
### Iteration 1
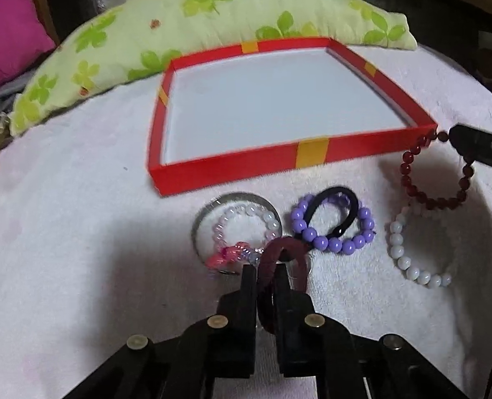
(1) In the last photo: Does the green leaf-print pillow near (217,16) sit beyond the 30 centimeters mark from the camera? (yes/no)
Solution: yes
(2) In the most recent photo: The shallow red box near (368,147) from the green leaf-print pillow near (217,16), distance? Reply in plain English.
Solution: 34.7 centimeters

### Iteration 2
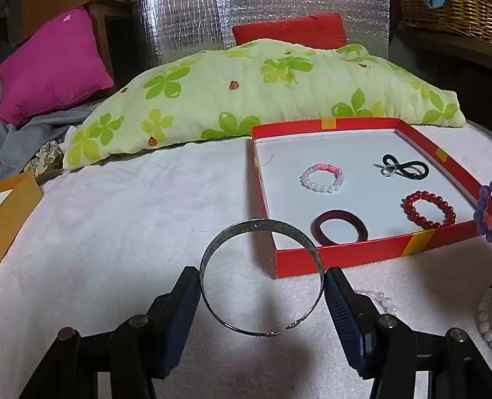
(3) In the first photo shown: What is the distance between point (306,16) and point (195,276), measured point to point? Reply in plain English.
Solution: Around 45.7 centimeters, point to point.
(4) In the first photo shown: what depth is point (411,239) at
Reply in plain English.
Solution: About 15.6 centimeters.

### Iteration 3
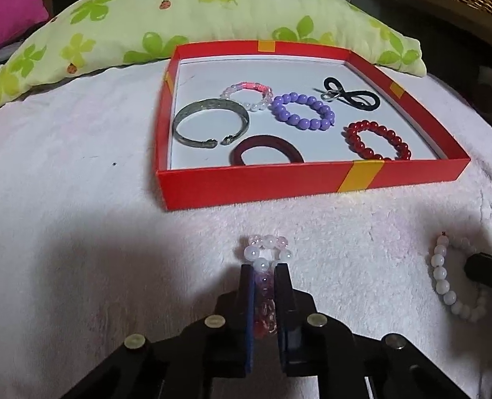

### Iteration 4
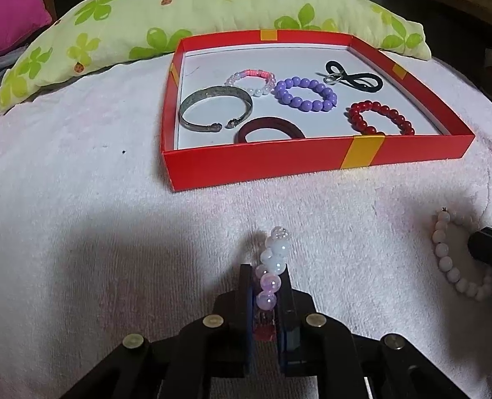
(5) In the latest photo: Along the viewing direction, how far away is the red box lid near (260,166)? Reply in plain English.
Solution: 15.6 centimeters or so.
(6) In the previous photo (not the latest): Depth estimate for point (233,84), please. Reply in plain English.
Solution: Around 24.9 centimeters.
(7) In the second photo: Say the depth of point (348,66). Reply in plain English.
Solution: I'd say 42.3 centimeters.
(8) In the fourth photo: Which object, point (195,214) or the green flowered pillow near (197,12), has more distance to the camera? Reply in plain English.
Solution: The green flowered pillow near (197,12) is more distant.
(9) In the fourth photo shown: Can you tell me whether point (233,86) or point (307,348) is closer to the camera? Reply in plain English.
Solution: I'd say point (307,348).
